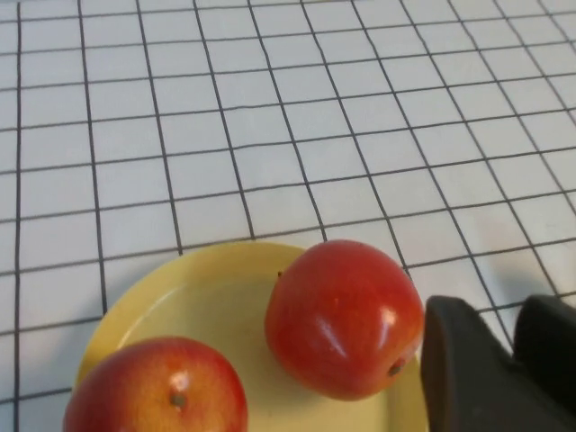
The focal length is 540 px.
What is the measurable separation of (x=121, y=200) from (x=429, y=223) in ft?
0.723

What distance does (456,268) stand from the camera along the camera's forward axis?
0.382 m

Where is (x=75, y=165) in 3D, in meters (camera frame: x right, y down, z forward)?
(-0.149, -0.045, 0.390)

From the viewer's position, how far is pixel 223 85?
45.5 centimetres

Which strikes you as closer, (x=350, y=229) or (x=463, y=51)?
(x=350, y=229)

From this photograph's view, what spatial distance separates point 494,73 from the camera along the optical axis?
20.19 inches

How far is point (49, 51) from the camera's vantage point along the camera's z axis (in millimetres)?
450

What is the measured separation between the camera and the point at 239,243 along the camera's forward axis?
34.4cm

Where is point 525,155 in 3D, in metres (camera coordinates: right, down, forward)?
(0.200, -0.061, 0.458)

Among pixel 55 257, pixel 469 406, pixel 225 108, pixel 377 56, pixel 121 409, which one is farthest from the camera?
pixel 377 56

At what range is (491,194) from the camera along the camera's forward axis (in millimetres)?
429

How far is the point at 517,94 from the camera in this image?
50.0 centimetres

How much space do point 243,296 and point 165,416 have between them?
0.412 ft

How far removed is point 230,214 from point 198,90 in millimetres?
126

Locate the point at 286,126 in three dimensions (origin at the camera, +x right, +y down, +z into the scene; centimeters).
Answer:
(0.1, -8.2, 43.7)

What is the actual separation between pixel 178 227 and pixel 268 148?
99 millimetres

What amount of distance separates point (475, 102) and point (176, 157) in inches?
10.59

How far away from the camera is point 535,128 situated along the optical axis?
477 millimetres

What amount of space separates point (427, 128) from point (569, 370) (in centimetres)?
39.0

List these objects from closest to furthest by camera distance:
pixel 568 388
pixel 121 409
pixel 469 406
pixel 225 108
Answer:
1. pixel 469 406
2. pixel 568 388
3. pixel 121 409
4. pixel 225 108

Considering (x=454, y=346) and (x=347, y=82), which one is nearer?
(x=454, y=346)

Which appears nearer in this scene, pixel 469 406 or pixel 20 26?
pixel 469 406

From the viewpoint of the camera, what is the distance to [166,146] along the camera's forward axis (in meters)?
0.409
